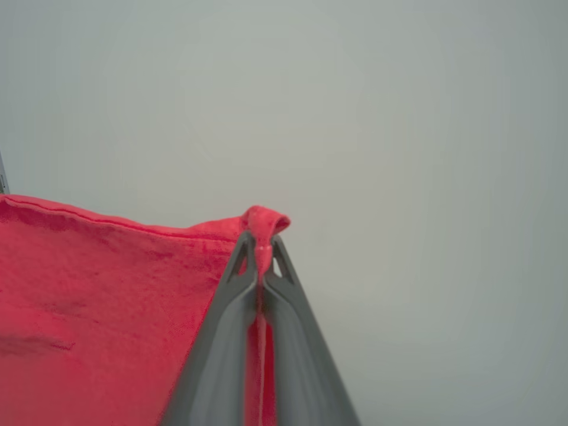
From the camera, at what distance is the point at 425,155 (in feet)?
1.126

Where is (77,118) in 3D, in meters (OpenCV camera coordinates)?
(-0.366, -0.169, 0.471)

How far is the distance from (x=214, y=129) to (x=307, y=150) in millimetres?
137

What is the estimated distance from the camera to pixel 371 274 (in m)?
0.421

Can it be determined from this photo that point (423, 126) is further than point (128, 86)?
No

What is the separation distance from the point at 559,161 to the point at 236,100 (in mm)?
358

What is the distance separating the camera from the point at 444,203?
0.358 m

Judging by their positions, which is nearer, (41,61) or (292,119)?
(292,119)

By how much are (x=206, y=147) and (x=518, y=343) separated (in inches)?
19.40

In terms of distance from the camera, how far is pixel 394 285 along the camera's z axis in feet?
1.370

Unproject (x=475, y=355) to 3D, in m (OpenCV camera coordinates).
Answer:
(0.262, 0.196, 0.424)

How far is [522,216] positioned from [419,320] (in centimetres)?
18.5

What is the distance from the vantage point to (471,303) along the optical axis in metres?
0.397

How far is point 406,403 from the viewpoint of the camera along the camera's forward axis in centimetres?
49.6

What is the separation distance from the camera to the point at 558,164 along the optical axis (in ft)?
1.026

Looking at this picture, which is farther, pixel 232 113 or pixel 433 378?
pixel 433 378

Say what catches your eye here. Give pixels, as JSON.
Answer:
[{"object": "garment", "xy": [26, 296]}]

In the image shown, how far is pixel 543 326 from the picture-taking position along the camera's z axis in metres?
0.382
